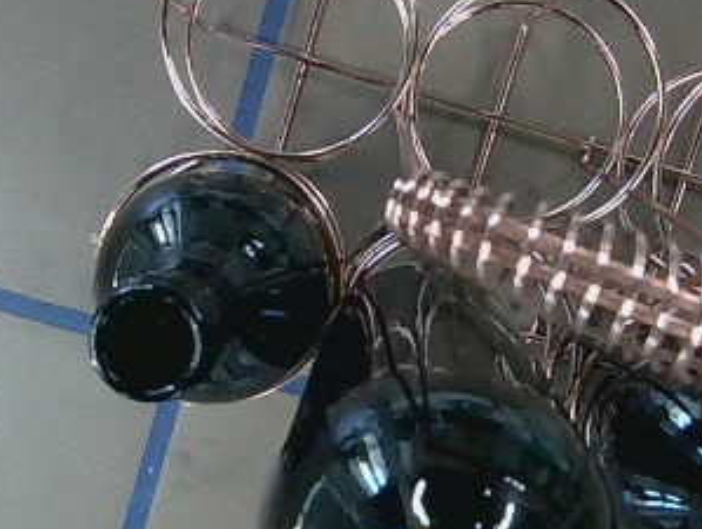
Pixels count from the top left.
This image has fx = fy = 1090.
[request] Work out how far the wine basket near (665,313) is from the camera's viewpoint.
[reply] 16.3 cm.
[request] Would you say point (552,302) lies more than 9.8 cm from where the camera is? Yes or no?
[reply] Yes.
[request] Is it the case that point (261,250) is closer to the camera than point (642,142)? Yes or no?
[reply] Yes.
[request] Estimate the real-world distance between the wine basket near (665,313) and point (552,302).
[reply] 1.7 cm.
[request] Camera-to-point (259,109) range?
[reply] 48.0 cm.
[request] How far off is point (637,45) from whoever took this picture?
[reply] 47.3 cm.
